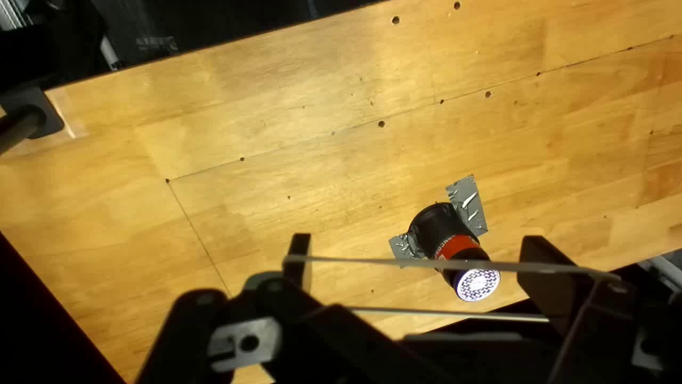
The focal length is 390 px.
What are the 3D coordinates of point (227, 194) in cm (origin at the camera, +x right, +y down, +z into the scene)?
(-16.4, 0.2, 56.2)

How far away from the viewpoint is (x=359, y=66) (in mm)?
514

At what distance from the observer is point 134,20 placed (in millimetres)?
1183

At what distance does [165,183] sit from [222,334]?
48.2cm

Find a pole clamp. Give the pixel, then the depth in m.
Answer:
(48, 112), 0.464 m

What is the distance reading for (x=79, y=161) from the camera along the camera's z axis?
503 millimetres

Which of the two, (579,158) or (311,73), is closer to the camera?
(311,73)

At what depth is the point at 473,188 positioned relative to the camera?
0.638 m

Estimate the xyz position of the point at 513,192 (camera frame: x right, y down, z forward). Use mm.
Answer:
(289, -2, 659)

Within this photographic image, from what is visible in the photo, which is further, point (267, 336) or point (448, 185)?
point (448, 185)

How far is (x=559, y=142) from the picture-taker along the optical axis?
0.631 m

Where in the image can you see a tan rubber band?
(368, 261)

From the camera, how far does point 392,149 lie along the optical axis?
58.0 centimetres

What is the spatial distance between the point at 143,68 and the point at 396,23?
0.315 m

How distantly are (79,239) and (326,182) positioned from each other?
1.177 feet

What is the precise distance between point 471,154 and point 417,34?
206 millimetres

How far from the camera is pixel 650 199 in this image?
2.383ft

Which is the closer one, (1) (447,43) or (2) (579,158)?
(1) (447,43)

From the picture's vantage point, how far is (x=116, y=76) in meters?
0.464
